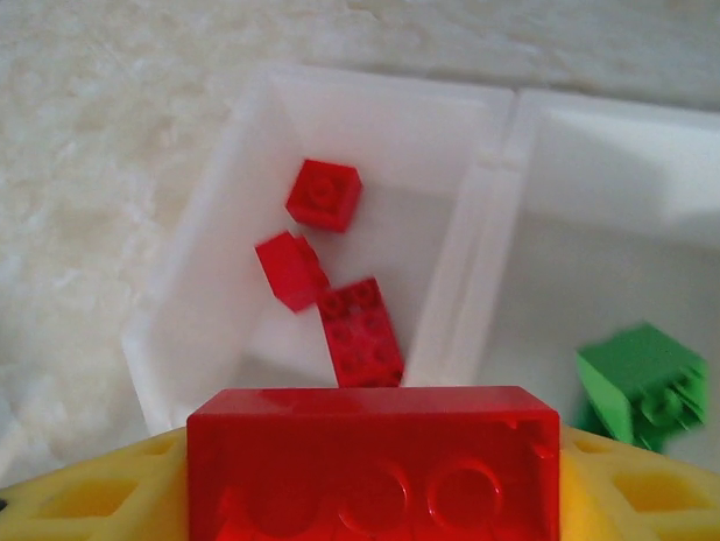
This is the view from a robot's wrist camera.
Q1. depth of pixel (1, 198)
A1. 333 mm.

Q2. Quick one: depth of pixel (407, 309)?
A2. 237 mm.

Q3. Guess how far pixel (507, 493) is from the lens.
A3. 74 mm.

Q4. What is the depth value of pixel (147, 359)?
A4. 181 mm.

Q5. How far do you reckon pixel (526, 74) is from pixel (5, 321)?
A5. 363 mm.

